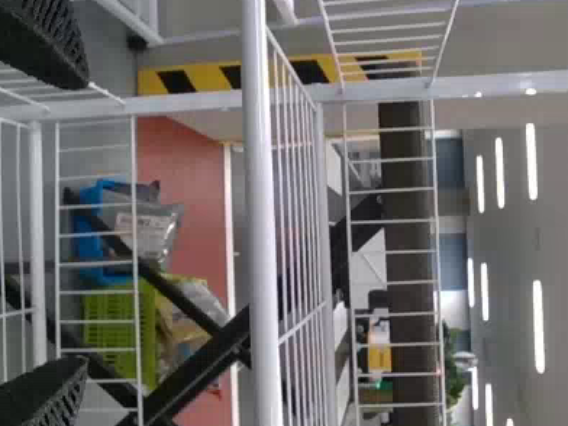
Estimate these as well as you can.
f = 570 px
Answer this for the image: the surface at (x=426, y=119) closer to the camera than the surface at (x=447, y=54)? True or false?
True.
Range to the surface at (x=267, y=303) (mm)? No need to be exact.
255
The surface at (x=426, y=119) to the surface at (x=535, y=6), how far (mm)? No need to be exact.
1160
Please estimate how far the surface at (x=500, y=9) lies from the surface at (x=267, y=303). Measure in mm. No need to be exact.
1428
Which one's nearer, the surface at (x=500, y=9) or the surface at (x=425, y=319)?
surface at (x=425, y=319)
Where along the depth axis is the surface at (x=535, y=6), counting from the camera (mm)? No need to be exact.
1422
